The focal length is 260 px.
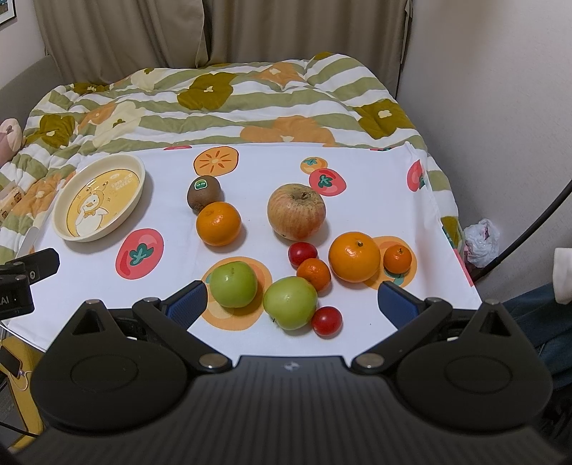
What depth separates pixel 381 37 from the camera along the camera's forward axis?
3.744 ft

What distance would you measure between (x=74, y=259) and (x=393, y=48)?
1569 mm

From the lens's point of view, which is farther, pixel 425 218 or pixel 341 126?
pixel 341 126

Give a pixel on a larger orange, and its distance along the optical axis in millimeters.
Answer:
(354, 257), 290 millimeters

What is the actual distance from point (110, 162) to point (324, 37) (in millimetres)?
1255

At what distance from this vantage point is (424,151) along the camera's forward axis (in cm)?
69.4

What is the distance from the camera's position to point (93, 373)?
0.135 feet

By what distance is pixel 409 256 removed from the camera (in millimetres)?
308

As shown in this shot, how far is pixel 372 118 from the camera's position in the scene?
876 mm

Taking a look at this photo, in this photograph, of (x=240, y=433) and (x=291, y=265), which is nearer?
(x=240, y=433)

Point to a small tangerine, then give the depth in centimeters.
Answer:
(398, 258), 30.8 centimeters

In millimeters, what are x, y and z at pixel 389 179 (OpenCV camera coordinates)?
(171, -69, 433)

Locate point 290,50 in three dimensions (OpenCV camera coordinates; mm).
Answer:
(3, -910, 1235)

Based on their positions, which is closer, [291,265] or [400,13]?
[291,265]

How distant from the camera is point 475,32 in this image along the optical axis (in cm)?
58.3

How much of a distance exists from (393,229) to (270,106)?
683mm

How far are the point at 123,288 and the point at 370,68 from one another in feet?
5.11

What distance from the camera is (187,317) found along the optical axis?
0.11 m

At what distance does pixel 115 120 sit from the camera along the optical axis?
0.90 metres
